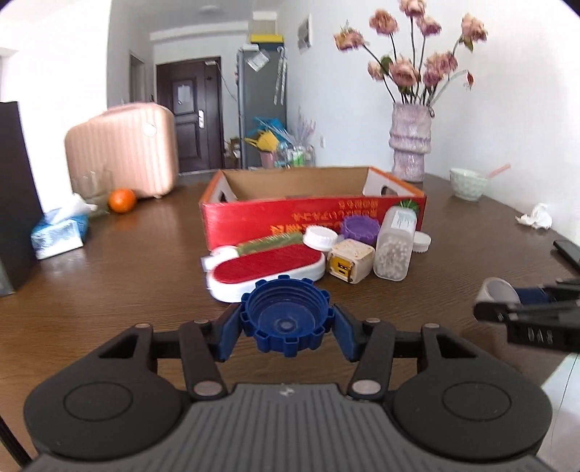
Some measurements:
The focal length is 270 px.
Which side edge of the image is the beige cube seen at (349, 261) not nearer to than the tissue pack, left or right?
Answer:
left
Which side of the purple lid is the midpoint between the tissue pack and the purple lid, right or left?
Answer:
left
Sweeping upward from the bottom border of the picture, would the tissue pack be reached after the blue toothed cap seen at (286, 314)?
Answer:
yes
